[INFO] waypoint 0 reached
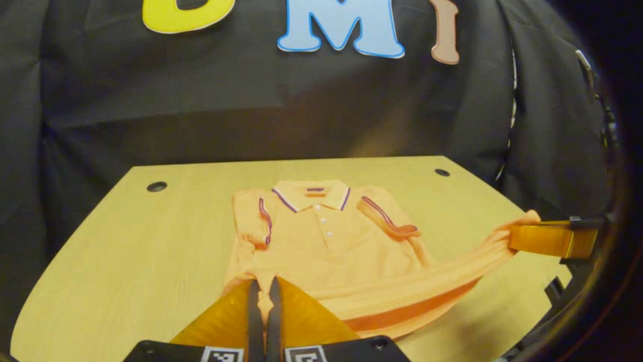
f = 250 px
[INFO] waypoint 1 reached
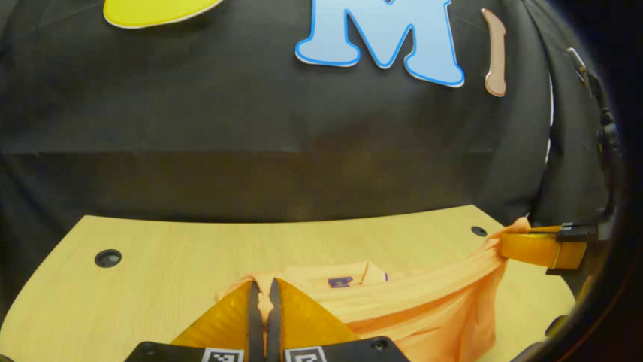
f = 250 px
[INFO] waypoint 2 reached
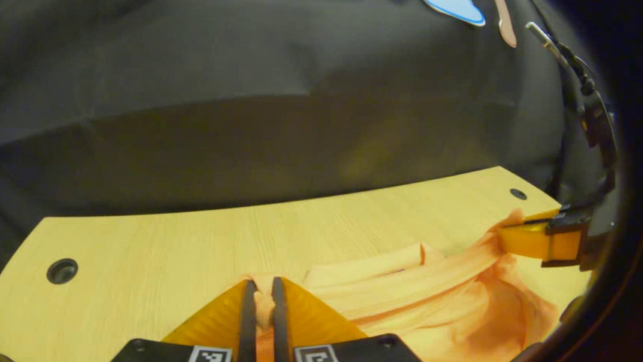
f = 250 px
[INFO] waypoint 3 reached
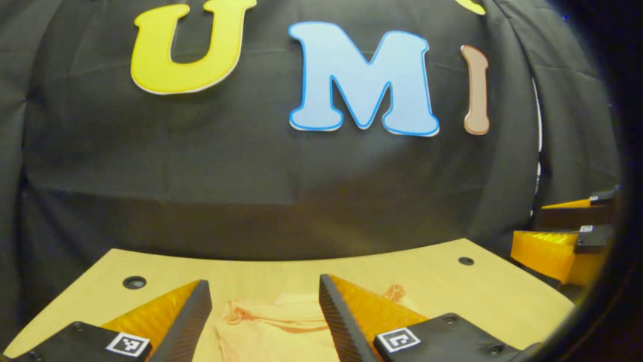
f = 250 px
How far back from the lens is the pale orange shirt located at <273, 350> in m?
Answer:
about 0.286m
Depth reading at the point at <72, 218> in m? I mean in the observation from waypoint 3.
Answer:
about 0.411m
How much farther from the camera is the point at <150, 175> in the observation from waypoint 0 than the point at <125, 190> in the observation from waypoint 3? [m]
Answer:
0.116m
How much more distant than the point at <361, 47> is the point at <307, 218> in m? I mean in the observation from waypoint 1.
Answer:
about 0.122m
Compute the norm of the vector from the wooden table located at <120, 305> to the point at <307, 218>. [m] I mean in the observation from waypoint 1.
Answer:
about 0.413m
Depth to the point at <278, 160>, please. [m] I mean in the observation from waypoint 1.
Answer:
about 0.442m
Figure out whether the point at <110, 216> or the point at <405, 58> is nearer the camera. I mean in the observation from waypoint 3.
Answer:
the point at <110, 216>
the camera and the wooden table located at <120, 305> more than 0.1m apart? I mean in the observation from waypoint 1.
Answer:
yes
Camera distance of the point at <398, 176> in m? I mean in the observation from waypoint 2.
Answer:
about 0.424m
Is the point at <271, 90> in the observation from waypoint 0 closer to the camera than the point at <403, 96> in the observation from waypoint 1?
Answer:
no
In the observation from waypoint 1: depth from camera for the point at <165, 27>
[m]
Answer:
about 0.280m
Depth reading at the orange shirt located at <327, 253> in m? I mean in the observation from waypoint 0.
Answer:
about 0.394m
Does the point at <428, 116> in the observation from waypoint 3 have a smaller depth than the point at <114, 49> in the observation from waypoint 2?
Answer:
no
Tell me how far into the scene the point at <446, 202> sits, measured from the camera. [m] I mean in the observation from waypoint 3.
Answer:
about 0.703m
